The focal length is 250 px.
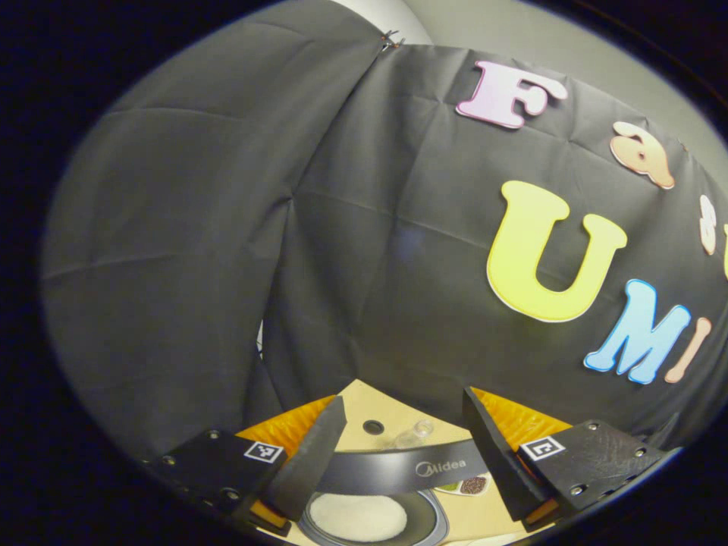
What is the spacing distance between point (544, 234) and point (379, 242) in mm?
403

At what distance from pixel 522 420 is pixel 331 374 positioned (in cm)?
73.8

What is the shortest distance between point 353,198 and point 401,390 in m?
0.631

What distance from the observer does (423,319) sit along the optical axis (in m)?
0.578

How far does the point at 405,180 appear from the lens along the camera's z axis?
0.552 meters

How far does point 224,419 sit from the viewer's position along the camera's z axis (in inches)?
25.02

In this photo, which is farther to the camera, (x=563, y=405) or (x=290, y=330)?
(x=290, y=330)

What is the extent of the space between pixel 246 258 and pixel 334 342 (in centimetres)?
37.1

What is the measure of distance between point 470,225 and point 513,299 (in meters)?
0.221

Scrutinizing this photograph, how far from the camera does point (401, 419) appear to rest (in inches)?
22.21

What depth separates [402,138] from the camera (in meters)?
0.540

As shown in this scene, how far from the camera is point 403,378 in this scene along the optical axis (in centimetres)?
62.4

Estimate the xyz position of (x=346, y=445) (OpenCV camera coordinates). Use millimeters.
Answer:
(-67, 485, 461)

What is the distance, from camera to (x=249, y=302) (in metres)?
0.646

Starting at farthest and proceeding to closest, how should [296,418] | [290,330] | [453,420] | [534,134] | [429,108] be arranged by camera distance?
[290,330]
[453,420]
[429,108]
[534,134]
[296,418]

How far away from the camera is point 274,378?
84.3 centimetres

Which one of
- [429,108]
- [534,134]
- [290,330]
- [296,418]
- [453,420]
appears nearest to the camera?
[296,418]

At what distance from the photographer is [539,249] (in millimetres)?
441

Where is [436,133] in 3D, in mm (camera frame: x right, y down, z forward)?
(166, -407, 503)

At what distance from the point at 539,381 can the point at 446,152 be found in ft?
2.365

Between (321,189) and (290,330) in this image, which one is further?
(290,330)

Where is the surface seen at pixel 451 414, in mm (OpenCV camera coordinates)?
(246, 488, 580)

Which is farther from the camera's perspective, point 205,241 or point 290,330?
point 290,330
